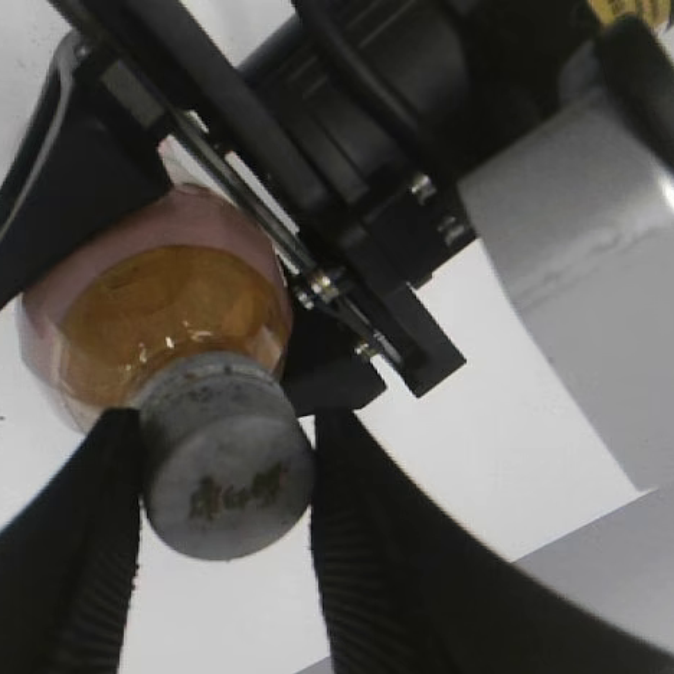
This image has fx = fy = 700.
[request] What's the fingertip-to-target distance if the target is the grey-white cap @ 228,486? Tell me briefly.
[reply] The gap between the jaw tips and the grey-white cap @ 228,486 is about 1.3 cm.
